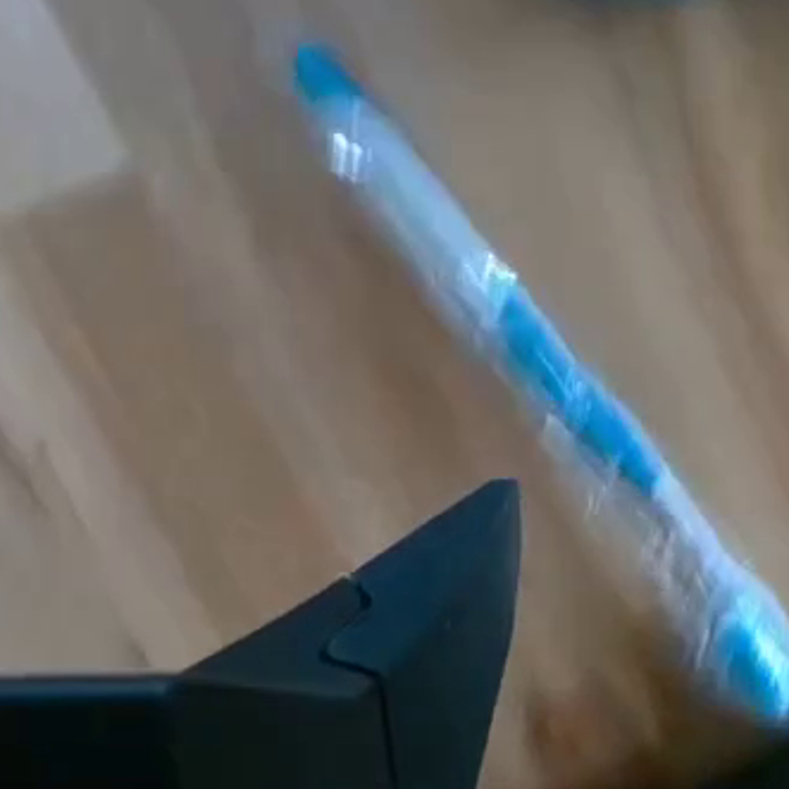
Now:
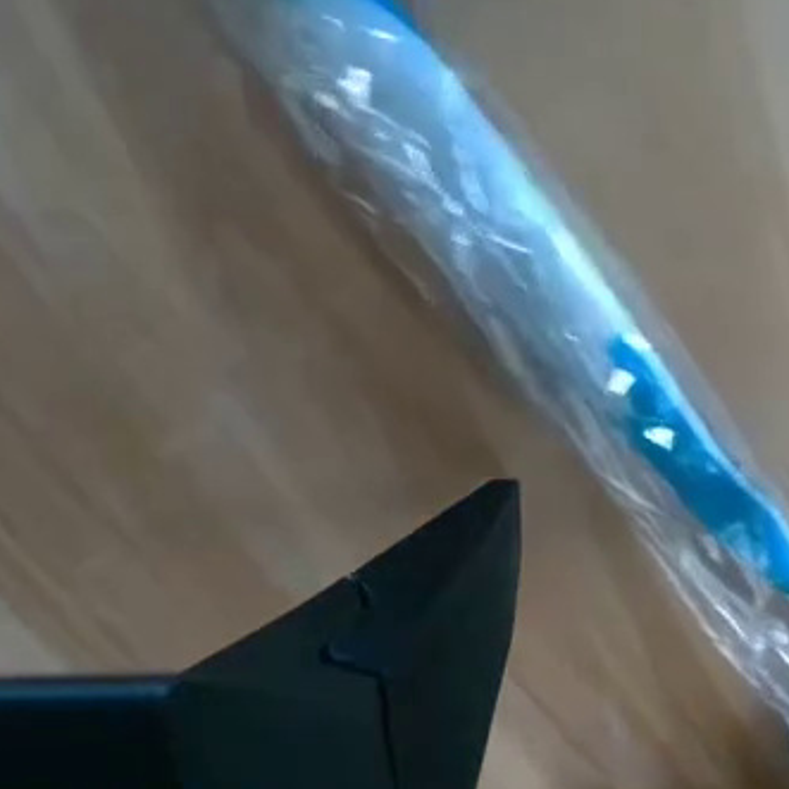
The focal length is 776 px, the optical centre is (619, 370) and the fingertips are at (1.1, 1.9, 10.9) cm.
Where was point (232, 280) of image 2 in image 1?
[289, 283]
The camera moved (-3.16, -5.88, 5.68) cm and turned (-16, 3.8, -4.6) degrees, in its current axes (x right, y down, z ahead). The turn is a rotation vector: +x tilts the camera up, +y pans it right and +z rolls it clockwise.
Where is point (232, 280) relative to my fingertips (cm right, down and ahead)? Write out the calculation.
Same point in image 1: (289, 283)
Lens distortion: small
With the camera's turn undone = (289, 283) rotated by (16, -3.8, 4.6) degrees = (214, 11)
Shift in y = 11 − 280 = -269 px
Pixels from centre = 11 − 370 = -359 px
Depth = (focal length × move down − pixels from centre × move ahead) ÷ shift = (776 × (-5.88) − (-359) × 5.68) ÷ (-269) = (-4562.88 − (-2039.12)) ÷ (-269) = -2523.76 ÷ (-269) = 9.4 cm
Right of the camera = (x − centre x) × depth ÷ focal length = (232 − 619) × 9.4 ÷ 776 = -4.7 cm
Down from the camera = (y − centre y) × depth ÷ focal length = (280 − 370) × 9.4 ÷ 776 = -1.1 cm
Offset = (right, down, depth) − fingertips = (-4.7, -1.1, 9.4) − (1.1, 1.9, 10.9) = (-5.8, -3.0, -1.5) cm
Between the fingers? no
